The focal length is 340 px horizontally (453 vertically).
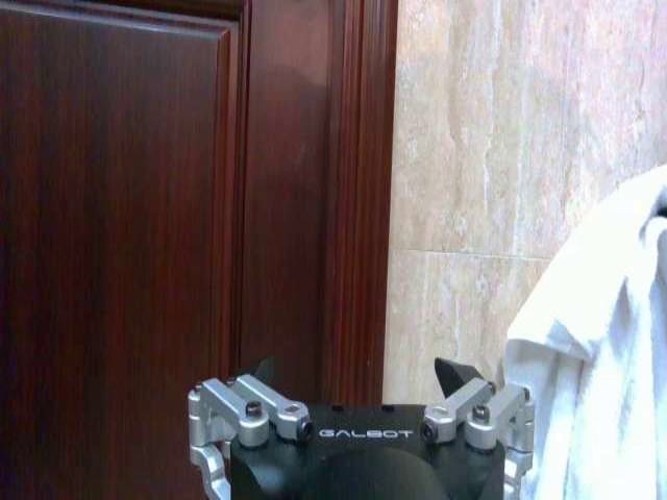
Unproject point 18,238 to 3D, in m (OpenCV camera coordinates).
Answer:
(-0.451, -0.015, 0.473)

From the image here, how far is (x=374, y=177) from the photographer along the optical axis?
407 mm

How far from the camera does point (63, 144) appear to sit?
1.561 ft

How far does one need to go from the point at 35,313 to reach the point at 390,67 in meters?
0.551

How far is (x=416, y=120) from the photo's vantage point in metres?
0.431

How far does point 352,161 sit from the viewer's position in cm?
40.8

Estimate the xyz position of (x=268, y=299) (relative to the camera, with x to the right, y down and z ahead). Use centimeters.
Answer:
(-10.8, 5.3, 51.4)

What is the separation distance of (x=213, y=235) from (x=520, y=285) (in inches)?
17.21

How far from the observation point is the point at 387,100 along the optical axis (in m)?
0.406

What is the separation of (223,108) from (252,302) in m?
0.220

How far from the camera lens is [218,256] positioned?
50.7cm

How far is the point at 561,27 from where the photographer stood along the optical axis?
451 millimetres

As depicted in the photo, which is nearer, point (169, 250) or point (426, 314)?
point (426, 314)

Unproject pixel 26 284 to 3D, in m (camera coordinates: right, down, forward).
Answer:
(-0.443, 0.035, 0.477)

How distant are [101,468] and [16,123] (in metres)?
0.387

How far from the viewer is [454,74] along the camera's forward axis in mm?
436

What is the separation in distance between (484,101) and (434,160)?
8.9 centimetres

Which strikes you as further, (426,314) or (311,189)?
(311,189)

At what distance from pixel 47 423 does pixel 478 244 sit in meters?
0.640

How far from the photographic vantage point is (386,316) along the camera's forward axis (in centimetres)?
43.5

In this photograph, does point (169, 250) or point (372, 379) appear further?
point (169, 250)
